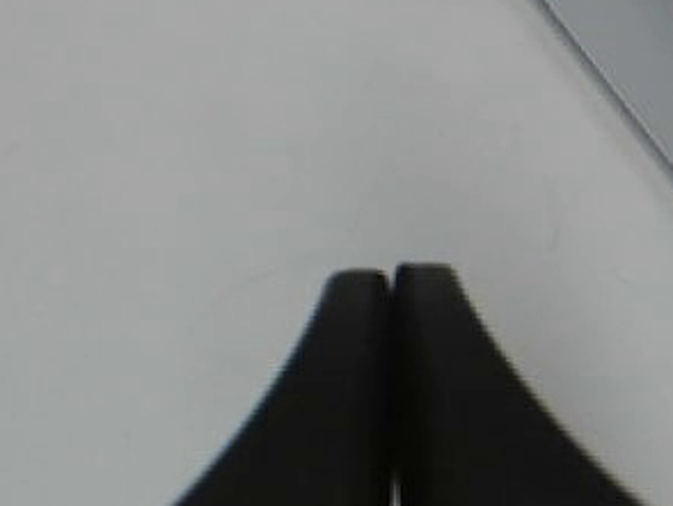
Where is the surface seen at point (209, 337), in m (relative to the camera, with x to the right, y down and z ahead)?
(-0.043, 0.029, 0.396)

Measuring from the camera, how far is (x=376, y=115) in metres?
0.434

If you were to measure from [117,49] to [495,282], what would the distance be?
17.9 cm

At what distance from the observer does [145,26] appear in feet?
1.499

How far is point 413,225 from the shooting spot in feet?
1.350

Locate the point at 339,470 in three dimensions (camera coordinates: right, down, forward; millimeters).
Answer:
(0, 15, 83)

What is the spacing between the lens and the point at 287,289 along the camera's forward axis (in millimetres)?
403

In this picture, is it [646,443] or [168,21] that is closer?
[646,443]

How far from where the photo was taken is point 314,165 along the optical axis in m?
0.424

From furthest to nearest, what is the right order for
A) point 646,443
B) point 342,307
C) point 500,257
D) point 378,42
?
point 378,42 → point 500,257 → point 646,443 → point 342,307

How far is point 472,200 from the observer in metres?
0.415

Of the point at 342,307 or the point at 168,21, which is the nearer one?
the point at 342,307

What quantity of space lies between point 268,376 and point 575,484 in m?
0.313

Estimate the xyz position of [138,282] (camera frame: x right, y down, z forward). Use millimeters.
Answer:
(-70, 10, 407)

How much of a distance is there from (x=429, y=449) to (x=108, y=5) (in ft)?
1.331

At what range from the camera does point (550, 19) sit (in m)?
0.451

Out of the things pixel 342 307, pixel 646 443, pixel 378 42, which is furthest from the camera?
pixel 378 42

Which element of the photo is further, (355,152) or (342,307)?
(355,152)

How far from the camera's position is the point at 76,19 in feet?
1.509

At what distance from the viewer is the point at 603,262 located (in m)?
0.402

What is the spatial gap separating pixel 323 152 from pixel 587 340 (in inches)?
4.71

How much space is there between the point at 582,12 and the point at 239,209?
0.485 ft

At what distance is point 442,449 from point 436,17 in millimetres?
386
